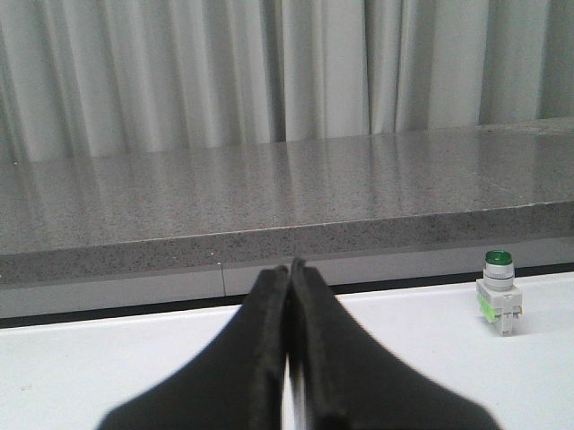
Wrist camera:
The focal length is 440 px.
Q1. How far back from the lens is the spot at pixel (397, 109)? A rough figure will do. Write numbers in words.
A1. Forty-three inches

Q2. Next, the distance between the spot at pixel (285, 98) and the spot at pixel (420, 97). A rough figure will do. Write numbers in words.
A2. Fourteen inches

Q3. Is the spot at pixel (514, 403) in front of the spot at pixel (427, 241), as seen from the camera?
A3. Yep

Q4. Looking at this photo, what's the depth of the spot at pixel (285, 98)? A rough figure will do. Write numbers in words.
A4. Forty-two inches

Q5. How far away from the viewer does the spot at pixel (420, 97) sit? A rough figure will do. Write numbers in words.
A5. Forty-four inches

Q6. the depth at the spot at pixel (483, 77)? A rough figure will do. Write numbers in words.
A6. Forty-four inches

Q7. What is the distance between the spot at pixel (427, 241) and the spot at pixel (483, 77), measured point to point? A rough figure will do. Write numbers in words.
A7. Thirty inches

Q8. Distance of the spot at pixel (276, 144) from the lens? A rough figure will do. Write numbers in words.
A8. Forty-two inches

